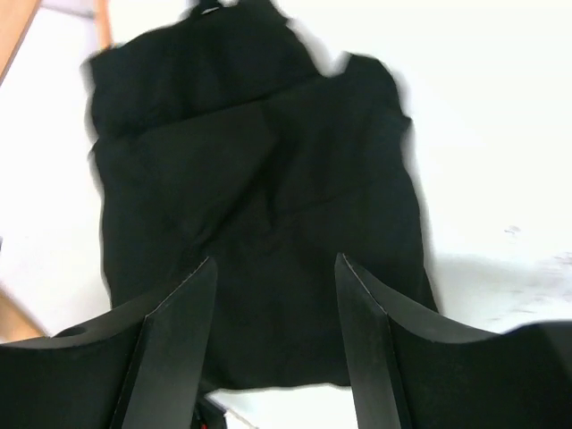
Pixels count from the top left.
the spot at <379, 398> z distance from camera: 3.2 in
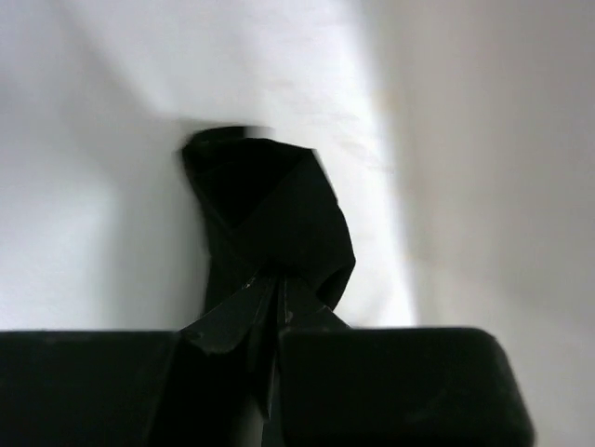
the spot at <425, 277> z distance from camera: 18.5 in
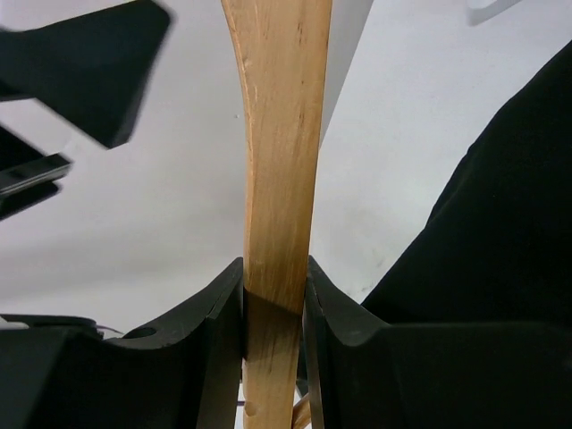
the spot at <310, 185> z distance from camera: 3.8 in
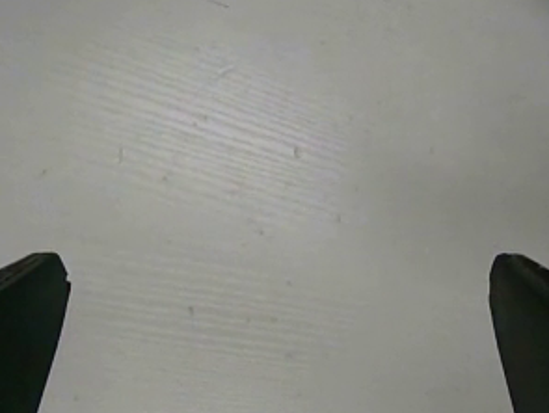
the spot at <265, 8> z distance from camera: 14.1 in
